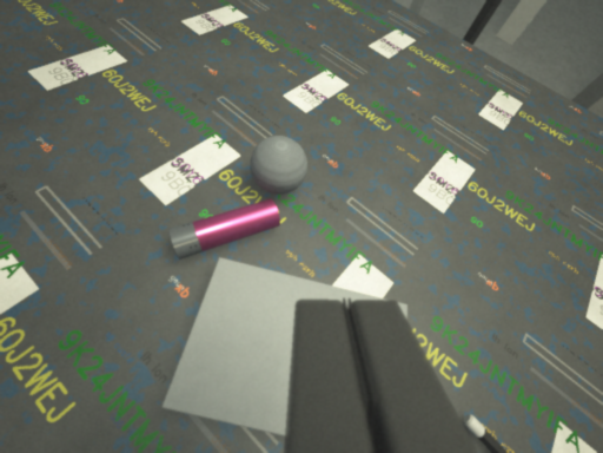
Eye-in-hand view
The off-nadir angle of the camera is 30 deg.
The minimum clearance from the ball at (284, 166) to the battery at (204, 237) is 0.6 cm.
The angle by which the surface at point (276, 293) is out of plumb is 90 deg.
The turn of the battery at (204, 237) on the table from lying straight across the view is 25 deg.
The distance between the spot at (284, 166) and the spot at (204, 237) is 7.0 cm.
